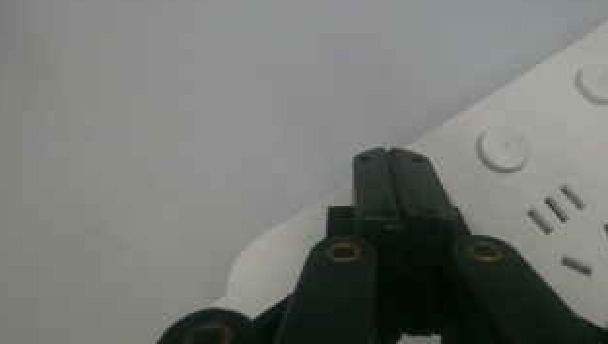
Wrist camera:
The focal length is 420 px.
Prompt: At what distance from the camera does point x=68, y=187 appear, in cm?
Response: About 15.8cm.

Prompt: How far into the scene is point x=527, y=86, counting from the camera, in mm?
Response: The camera is 126mm from point x=527, y=86.

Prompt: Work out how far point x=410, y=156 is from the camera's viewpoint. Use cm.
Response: Point x=410, y=156 sits about 9.3cm away.

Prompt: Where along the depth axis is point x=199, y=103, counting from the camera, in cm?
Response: Roughly 16.9cm from the viewpoint.

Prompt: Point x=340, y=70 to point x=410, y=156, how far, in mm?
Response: About 87mm apart.

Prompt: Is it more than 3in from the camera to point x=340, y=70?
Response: Yes.

